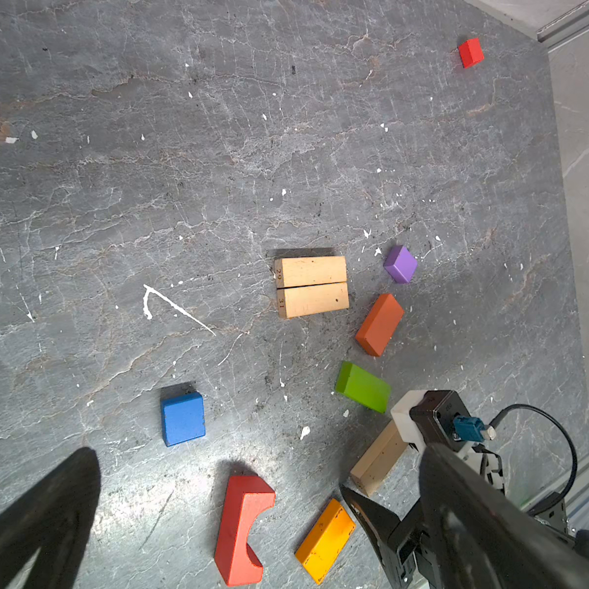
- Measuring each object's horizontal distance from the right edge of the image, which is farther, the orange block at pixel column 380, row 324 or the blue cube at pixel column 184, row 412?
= the blue cube
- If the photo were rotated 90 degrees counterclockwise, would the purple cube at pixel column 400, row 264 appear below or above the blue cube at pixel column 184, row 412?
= above
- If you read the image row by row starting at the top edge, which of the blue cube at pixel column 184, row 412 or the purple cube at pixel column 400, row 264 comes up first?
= the purple cube
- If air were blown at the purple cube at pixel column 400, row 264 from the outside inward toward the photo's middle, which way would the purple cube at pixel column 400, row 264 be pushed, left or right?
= left
